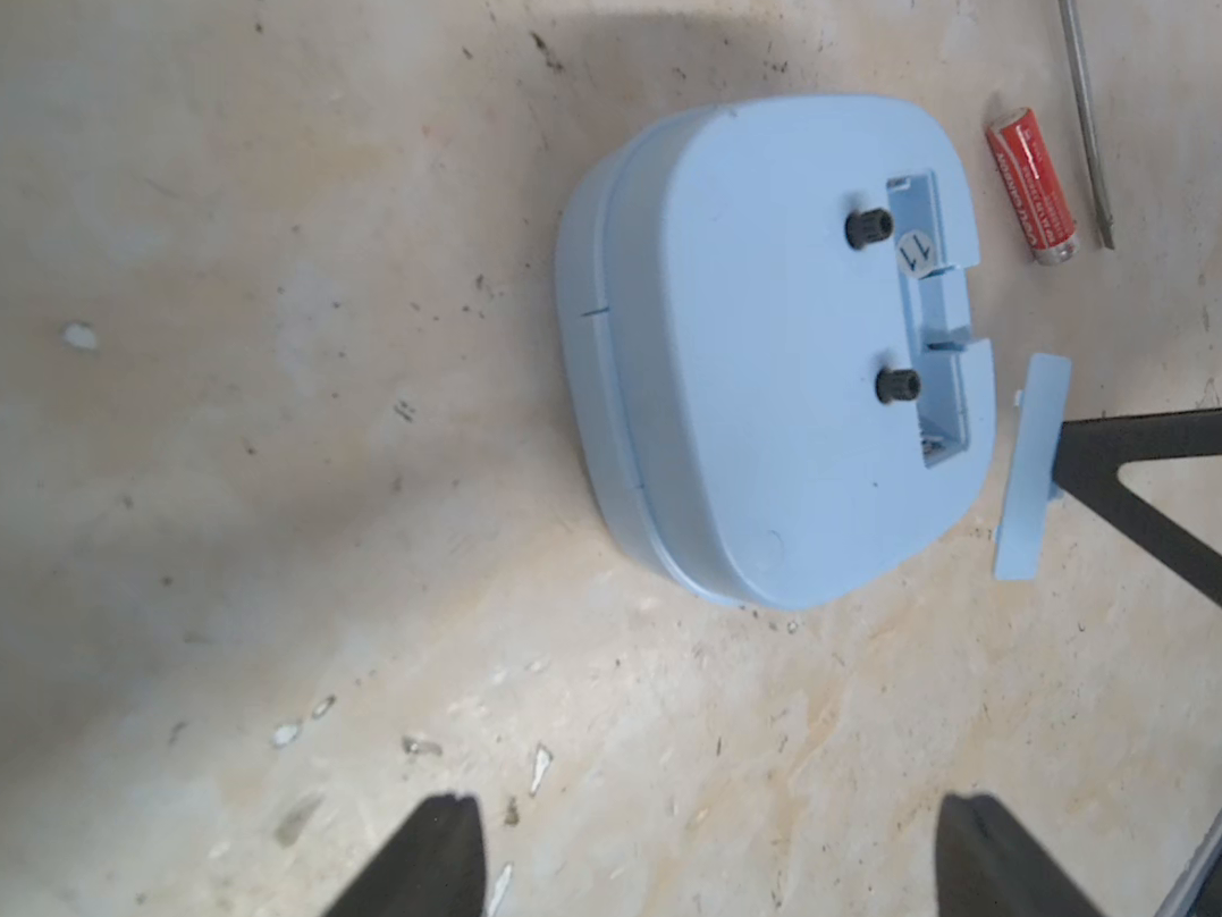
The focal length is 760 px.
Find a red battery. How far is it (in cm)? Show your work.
Position in the image: (1013, 137)
Endpoints: (1008, 120), (1061, 261)
Span in pixels = sqrt((1061 - 1008)^2 + (261 - 120)^2) = 151 px
Actual span: about 4.7 cm
Distance from the camera = focal length * actual span / span in pixels = 760 * 4.7 / 151 = 23.7 cm
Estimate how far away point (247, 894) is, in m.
0.118
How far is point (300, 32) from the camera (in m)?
0.121
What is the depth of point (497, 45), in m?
0.141
